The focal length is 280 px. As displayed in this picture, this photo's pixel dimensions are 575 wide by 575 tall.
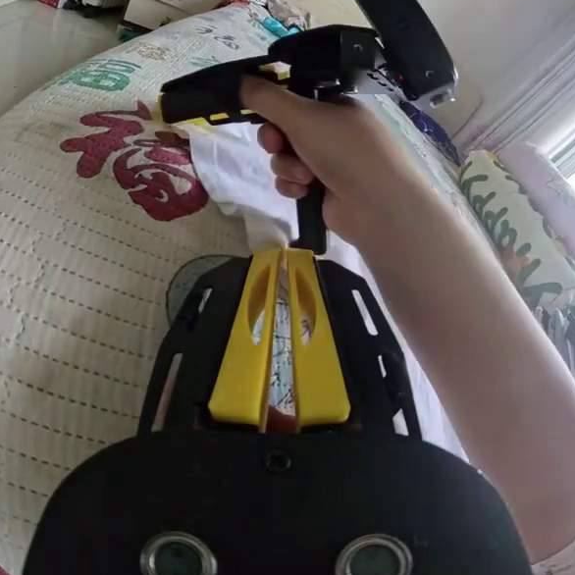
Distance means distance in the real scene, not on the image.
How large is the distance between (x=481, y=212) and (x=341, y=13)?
2.936m

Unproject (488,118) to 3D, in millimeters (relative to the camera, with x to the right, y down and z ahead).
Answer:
(3176, -2488, 3084)

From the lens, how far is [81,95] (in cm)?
31.0

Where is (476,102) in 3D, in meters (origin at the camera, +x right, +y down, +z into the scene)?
(3.234, -2.954, 3.300)

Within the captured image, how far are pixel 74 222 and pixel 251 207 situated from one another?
0.265 metres

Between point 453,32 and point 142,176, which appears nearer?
point 142,176

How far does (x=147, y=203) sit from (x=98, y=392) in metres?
0.226

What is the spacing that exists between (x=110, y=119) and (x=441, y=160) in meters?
3.268

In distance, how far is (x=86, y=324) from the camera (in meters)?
0.218

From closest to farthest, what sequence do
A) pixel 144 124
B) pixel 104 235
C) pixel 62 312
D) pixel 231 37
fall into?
pixel 62 312
pixel 104 235
pixel 144 124
pixel 231 37

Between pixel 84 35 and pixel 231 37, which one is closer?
pixel 231 37

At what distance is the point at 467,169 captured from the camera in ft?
7.740

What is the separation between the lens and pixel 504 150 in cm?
229.9

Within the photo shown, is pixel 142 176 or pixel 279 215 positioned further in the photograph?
pixel 279 215

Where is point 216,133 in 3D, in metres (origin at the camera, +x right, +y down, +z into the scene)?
(-0.136, -0.287, 0.459)

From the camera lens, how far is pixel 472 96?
127.06 inches

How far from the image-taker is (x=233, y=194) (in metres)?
0.417

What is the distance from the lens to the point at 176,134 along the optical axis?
39.6cm

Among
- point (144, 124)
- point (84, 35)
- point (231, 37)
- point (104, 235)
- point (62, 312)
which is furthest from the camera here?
point (84, 35)

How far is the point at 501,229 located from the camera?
6.473ft

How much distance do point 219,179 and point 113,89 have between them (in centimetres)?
28.0

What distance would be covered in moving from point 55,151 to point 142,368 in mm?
297

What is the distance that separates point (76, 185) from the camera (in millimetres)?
256
